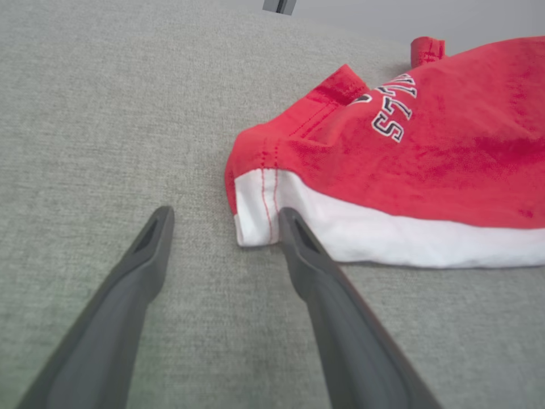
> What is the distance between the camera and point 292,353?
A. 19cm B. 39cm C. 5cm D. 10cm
D
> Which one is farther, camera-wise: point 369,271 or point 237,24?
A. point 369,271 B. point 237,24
B
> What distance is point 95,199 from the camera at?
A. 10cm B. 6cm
A
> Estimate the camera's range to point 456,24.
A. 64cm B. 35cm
A
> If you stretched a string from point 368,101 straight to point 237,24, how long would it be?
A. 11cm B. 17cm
B
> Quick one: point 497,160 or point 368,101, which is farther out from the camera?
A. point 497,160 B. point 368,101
A
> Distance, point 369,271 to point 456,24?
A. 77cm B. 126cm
A
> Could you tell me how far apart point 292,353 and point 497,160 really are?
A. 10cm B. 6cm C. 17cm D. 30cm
C
